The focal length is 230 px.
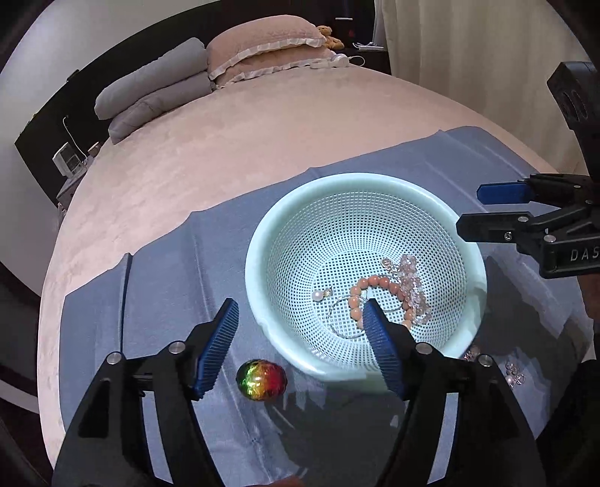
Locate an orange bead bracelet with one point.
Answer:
[386,285]

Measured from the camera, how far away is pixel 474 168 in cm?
32.7

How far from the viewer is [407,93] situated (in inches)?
23.48

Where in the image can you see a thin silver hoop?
(339, 318)

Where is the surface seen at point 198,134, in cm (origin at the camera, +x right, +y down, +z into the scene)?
(-28.2, -30.7, 54.8)

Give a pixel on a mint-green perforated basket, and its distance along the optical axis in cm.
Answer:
(375,184), 23.4 cm

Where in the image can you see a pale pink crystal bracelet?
(413, 277)

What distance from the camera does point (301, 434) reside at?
0.163m

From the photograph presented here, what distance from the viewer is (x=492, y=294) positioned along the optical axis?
0.682 ft

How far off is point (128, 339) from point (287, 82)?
3.140 ft

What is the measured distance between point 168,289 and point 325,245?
21.0 centimetres

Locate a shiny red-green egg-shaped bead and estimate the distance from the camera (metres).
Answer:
(261, 379), 0.180 metres

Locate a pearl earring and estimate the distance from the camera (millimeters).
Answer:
[319,295], 237 millimeters

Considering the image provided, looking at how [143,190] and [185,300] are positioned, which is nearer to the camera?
[185,300]

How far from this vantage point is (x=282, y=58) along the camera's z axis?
916mm

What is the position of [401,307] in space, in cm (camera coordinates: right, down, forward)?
(10.6, 6.6, 21.9)

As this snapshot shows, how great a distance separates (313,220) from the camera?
24.6 centimetres

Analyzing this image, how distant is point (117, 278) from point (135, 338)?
0.121 m

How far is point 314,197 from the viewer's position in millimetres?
234

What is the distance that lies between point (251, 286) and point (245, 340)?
8.8cm

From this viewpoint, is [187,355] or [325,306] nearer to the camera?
[187,355]

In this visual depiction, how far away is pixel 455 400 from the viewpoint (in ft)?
0.501

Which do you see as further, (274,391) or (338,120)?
(338,120)
